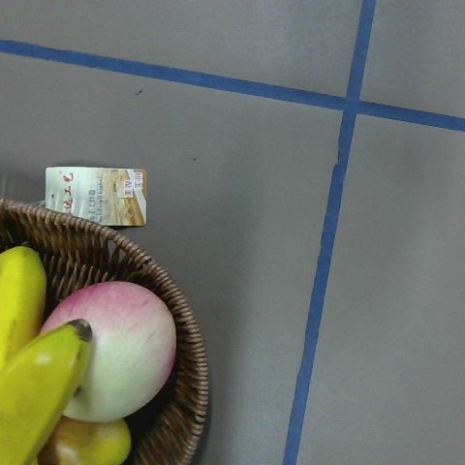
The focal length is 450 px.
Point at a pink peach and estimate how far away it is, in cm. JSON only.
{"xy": [116, 344], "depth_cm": 25.3}
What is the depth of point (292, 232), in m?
0.339
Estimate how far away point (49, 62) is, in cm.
33.7
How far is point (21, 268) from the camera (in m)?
0.286
